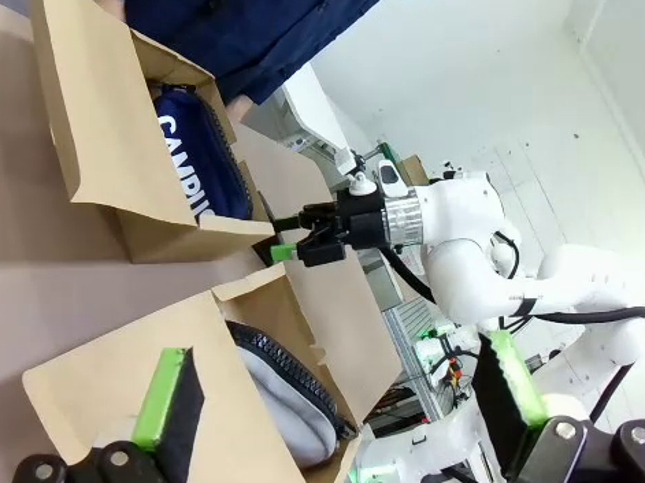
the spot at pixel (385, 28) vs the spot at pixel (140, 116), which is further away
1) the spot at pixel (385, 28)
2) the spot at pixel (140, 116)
1
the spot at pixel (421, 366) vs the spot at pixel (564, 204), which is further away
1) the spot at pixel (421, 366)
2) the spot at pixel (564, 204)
2
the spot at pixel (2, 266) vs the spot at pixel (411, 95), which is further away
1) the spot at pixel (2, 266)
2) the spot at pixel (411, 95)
2
